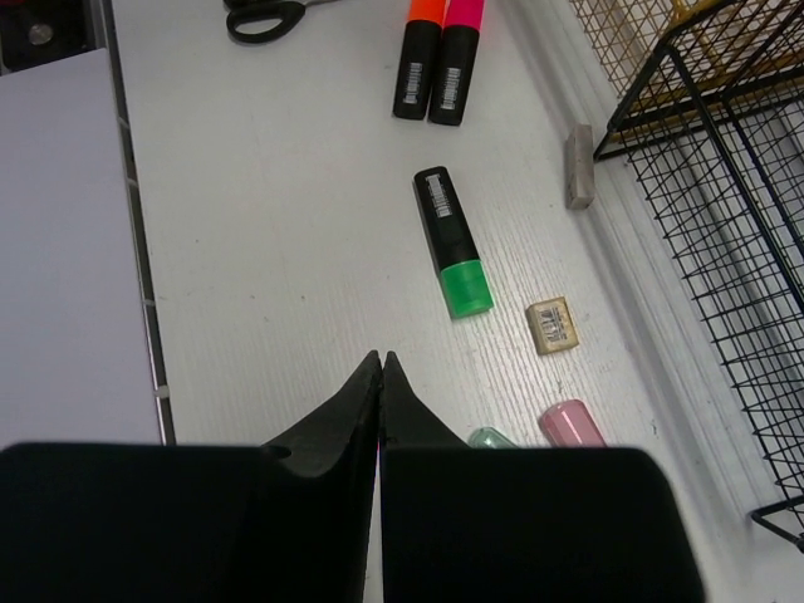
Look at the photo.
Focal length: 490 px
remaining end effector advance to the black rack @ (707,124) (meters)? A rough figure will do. 0.13 meters.
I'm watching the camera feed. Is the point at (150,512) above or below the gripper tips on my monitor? Below.
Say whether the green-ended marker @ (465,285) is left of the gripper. No.
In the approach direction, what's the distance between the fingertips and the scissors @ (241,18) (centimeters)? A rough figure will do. 34 centimeters.
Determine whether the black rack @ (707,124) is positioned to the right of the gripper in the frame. Yes.
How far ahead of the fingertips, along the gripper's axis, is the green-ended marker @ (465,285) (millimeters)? 127 millimeters.
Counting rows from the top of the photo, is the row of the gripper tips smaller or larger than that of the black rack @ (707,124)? Larger.
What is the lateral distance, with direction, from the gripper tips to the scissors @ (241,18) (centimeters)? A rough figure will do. Left: 12 centimeters.
